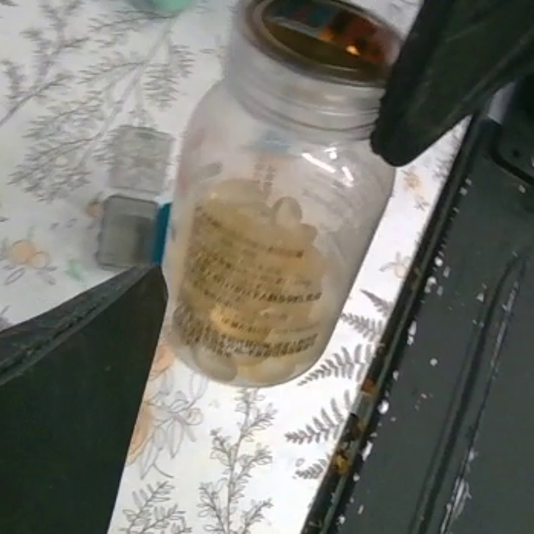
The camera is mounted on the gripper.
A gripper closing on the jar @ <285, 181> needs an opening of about 4.6 cm.
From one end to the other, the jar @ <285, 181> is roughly 9.8 cm.
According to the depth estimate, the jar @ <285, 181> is 13.4 cm from the camera.
